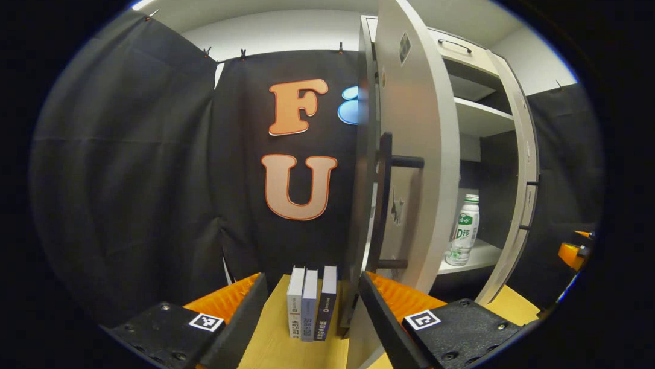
Query: Is it the bottle located at (464, 229) or point (304, 159) that's closer to the camera?
Result: bottle located at (464, 229)
Query: which of point (152, 179) and point (319, 264) does the camera see from farther away
Result: point (319, 264)
Query: Report the depth value at point (456, 91). Report lengths in cm. Roughly is fine.
Result: 52
Query: Say whether point (426, 52) sits closer to the lens than point (213, 60) does. Return a boolean.
Result: true
Query: How far back from the lens is point (227, 68)? Report lengths in cm. Roughly is fine.
Result: 73
